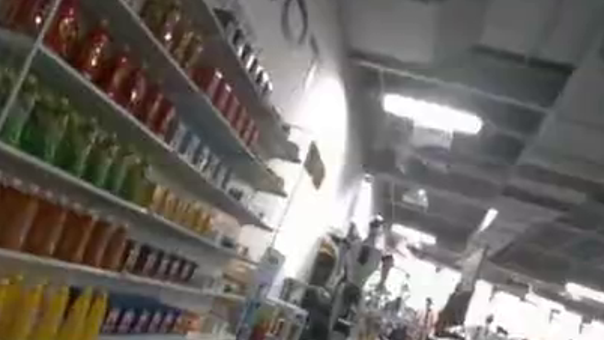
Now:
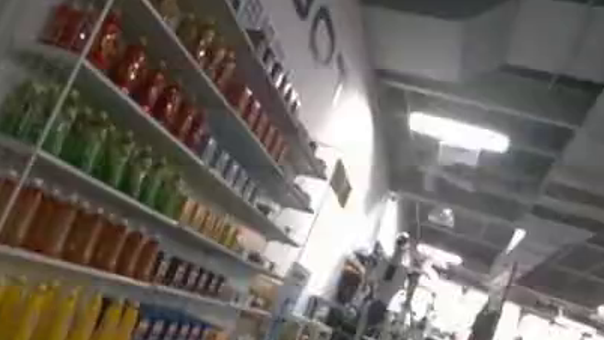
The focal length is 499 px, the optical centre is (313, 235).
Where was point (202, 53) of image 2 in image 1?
[167, 36]
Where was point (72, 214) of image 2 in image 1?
[34, 205]
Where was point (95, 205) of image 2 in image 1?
[58, 195]
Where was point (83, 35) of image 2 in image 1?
[39, 17]
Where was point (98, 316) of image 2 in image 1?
[65, 309]
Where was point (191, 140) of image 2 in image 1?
[158, 126]
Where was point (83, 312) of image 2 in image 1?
[49, 305]
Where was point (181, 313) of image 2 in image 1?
[152, 302]
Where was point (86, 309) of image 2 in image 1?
[52, 302]
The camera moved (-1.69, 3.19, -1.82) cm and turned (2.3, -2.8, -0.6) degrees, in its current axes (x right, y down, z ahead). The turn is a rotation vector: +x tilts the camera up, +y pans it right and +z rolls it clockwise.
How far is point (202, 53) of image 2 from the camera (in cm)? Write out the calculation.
In image 1: (167, 36)
Lens distortion: small
Corrected for the turn = (167, 36) rotated by (-2.3, 2.8, 0.6) degrees = (197, 60)
Disparity in y = 60 - 53 = 7 px, too small to triangulate
Estimated depth ~ 223.8 cm
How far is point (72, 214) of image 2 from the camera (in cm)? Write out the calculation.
In image 1: (34, 205)
Lens distortion: small
Corrected for the turn = (34, 205) rotated by (-2.3, 2.8, 0.6) degrees = (66, 223)
Disparity in y = 223 - 214 = 9 px, too small to triangulate
Estimated depth ~ 175.2 cm
